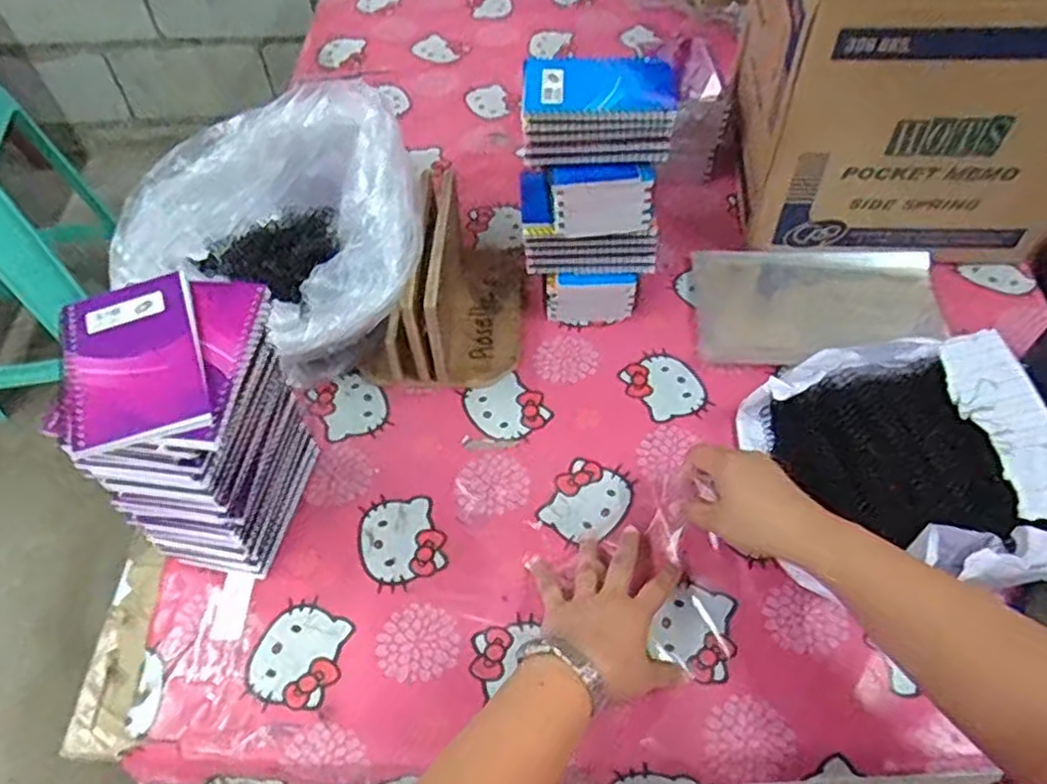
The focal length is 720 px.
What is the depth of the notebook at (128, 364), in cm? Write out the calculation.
Endpoints: (116, 290), (144, 442)
Physical span: about 10.2 cm
Span in pixels = sqrt((144 - 116)^2 + (442 - 290)^2) = 155 px
Distance from the camera = focal length * physical span / span in pixels = 720 * 10.2 / 155 = 47.4 cm
